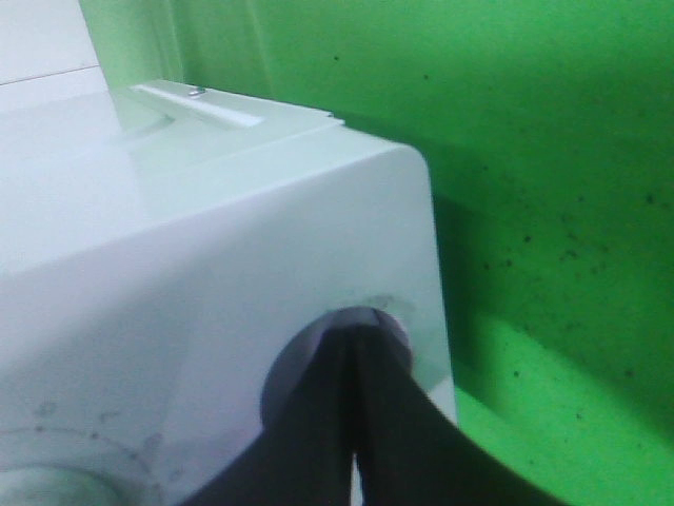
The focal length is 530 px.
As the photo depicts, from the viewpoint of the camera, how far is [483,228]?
0.124 m

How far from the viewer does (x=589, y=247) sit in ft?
0.327

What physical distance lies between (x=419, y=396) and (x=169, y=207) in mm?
54

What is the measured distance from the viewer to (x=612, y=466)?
111 millimetres

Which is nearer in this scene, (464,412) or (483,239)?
(483,239)

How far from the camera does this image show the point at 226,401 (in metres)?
0.098

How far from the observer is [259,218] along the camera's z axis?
0.093 m

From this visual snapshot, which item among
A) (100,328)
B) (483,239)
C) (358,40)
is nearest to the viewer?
(100,328)

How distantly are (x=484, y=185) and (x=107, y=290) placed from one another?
0.081 m

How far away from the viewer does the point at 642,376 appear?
0.098 meters

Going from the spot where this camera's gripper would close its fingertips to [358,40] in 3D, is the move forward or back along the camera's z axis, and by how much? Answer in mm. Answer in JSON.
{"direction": "forward", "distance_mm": 28}

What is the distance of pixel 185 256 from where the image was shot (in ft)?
0.289

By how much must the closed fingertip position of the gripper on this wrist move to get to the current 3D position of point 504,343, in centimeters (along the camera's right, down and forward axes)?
(4.1, -0.4, 0.9)

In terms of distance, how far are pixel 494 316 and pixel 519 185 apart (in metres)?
0.037

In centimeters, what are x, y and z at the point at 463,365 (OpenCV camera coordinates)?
(3.5, 3.7, 14.8)

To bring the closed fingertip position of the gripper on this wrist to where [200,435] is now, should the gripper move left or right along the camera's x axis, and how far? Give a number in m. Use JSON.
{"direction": "left", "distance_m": 0.025}

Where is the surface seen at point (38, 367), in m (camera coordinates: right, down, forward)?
(-0.046, 0.021, 0.082)

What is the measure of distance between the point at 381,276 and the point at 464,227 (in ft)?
0.109

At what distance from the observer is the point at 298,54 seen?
182 mm

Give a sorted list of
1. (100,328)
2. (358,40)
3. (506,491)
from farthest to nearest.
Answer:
(358,40) → (100,328) → (506,491)

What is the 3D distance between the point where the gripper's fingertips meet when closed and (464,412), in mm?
55

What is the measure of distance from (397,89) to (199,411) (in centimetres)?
9.1

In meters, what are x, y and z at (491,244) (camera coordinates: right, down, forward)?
(0.036, 0.002, 0.123)

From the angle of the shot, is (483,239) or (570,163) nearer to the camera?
(570,163)

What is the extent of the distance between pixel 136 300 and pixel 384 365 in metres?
0.046

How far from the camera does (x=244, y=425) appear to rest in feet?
0.330

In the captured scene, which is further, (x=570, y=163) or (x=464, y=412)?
(x=464, y=412)
